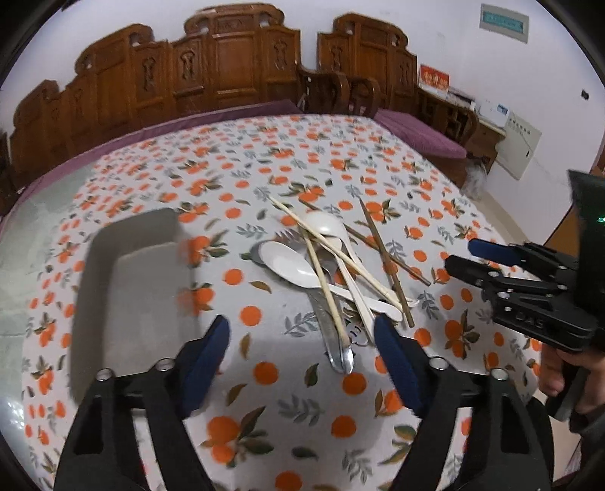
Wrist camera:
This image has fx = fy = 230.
What's the distance to the point at (x=224, y=248) from the camera position, in centimetres? -> Roughly 26.2 cm.
Give me the depth of the point at (x=437, y=342). Use centimetres. -> I'd say 20.4 cm.
Estimate depth: the point at (x=234, y=176). Use centimetres. -> 35.8 cm or so.
How far from the camera would you say the point at (x=287, y=94) is, in centimetres? -> It's roughly 102.7 cm from the lens.
what depth is the point at (x=198, y=78) at
Use centimetres. -> It's roughly 83.4 cm from the lens.
Determine the distance from the point at (x=437, y=342) to the point at (x=224, y=248). Use centimetres. -> ~26.0 cm
How far is the point at (x=182, y=163) away from the point at (x=287, y=94), in centimetres? -> ~95.2 cm
How much distance separates the camera from the point at (x=182, y=163), in centimetres? -> About 38.7 cm.
